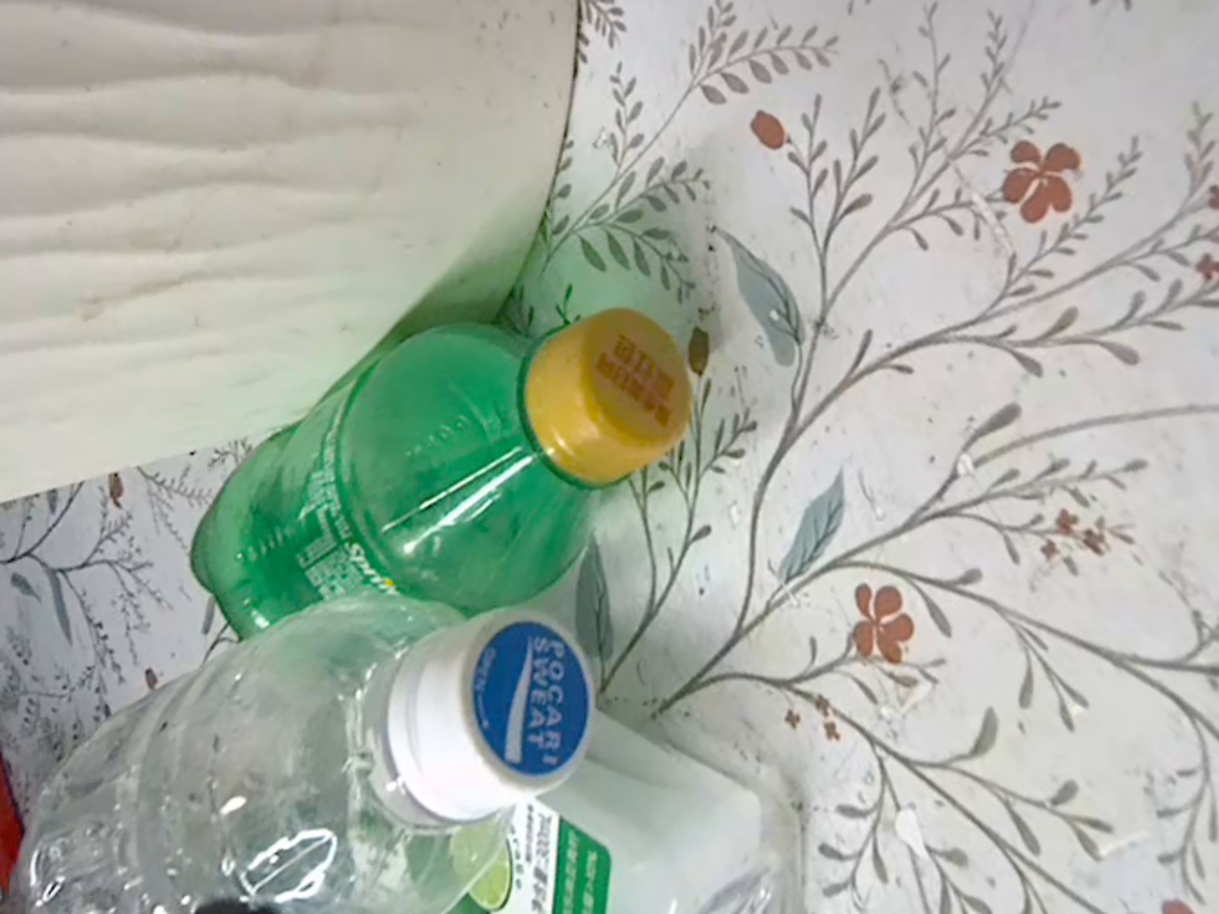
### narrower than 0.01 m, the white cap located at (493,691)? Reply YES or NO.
NO

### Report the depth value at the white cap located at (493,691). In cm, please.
20.6 cm

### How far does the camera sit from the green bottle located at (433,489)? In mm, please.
253 mm

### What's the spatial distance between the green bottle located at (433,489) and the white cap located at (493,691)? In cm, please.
5.8 cm

